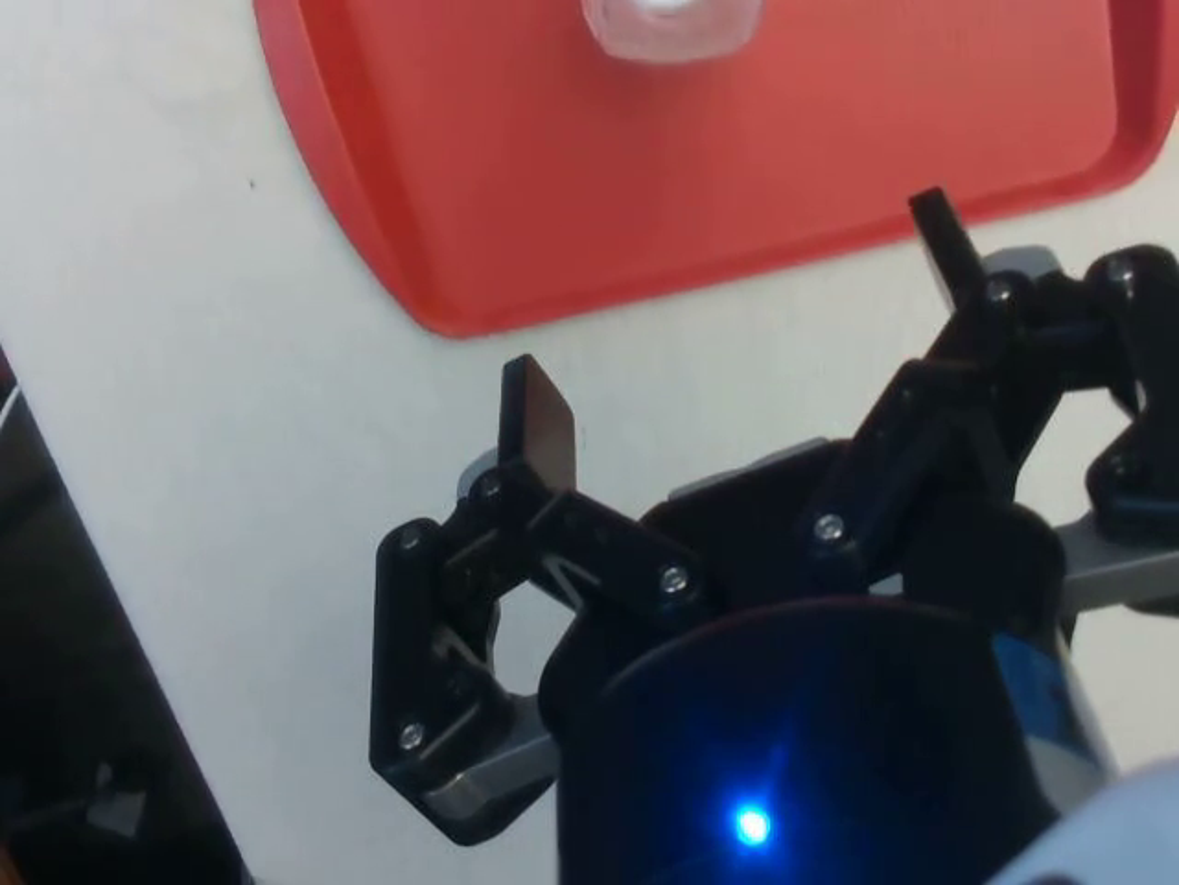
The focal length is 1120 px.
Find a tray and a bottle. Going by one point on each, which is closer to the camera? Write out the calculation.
Tray: at (518, 176), depth: about 53.2 cm
Bottle: at (665, 32), depth: about 32.9 cm
Compare the depths: 32.9 < 53.2
Closer to the camera: bottle
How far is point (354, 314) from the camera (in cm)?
56.8
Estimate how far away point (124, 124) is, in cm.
54.3
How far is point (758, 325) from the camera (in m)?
0.550
